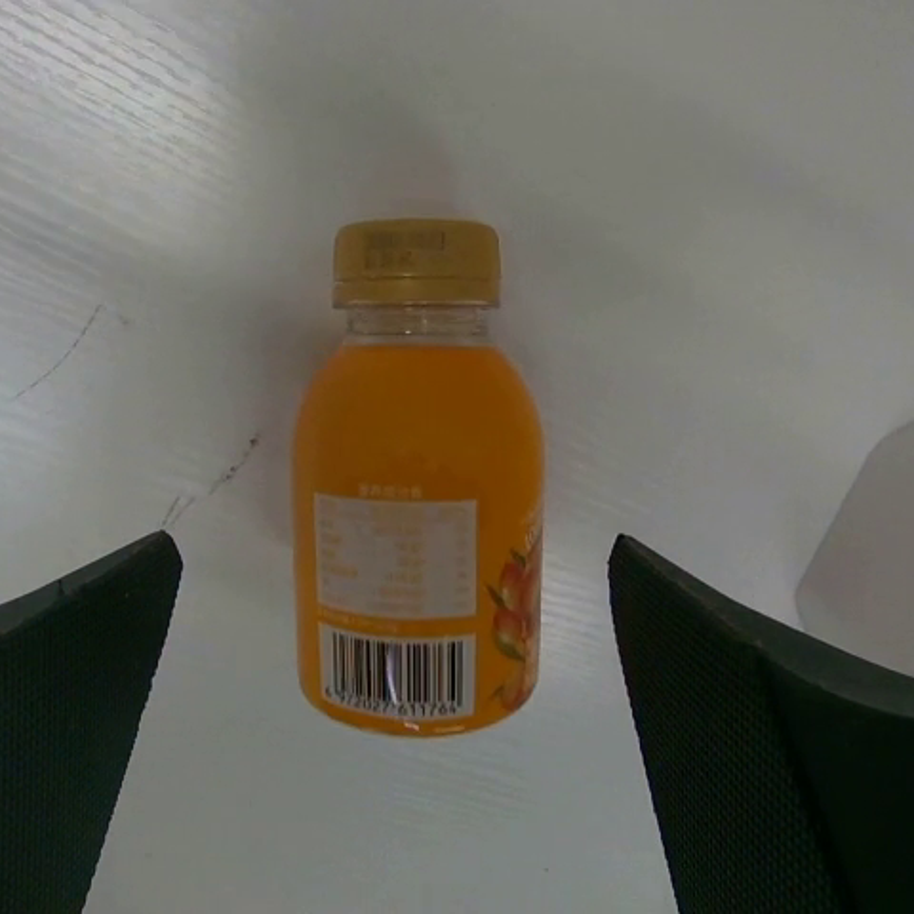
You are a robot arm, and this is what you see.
Q1. The gripper needs to line up with the orange bottle at [419, 534]; what side-to-side move does that take?
A1. 6 mm right

Q2. By how much should the gripper move forward to bring its tips level with the orange bottle at [419, 534]?
A2. 9 mm

